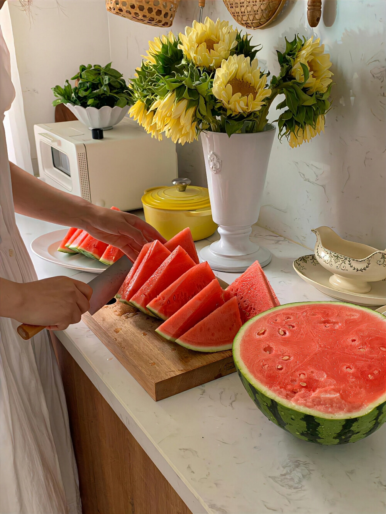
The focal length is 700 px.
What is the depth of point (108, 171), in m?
1.808
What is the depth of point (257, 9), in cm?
152.8
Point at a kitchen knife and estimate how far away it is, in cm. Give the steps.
Location: (99, 292)
Edges: (22, 338), (132, 265)
Span in pixels = √((132 - 22)² + (338 - 265)²) = 132 px
Physical span ≈ 25.6 cm
Depth = focal length · physical span / span in pixels = 700 · 25.6 / 132 = 135.8 cm
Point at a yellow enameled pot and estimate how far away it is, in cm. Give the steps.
Location: (179, 209)
Edges: (142, 199), (217, 225)
Span in pixels = √((217 - 142)² + (225 - 199)²) = 79 px
Physical span ≈ 19.0 cm
Depth = focal length · physical span / span in pixels = 700 · 19.0 / 79 = 168.4 cm
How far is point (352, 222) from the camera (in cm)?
151.2
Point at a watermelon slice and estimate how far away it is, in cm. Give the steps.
Location: (192, 312)
Edges: (163, 336), (220, 288)
Span in pixels = √((220 - 163)² + (336 - 288)²) = 75 px
Physical span ≈ 13.5 cm
Depth = focal length · physical span / span in pixels = 700 · 13.5 / 75 = 126.0 cm
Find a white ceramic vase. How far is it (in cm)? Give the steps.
Location: (236, 196)
Edges: (232, 271), (239, 134)
Span in pixels = √((239 - 232)² + (271 - 134)²) = 137 px
Physical span ≈ 29.4 cm
Depth = focal length · physical span / span in pixels = 700 · 29.4 / 137 = 150.2 cm
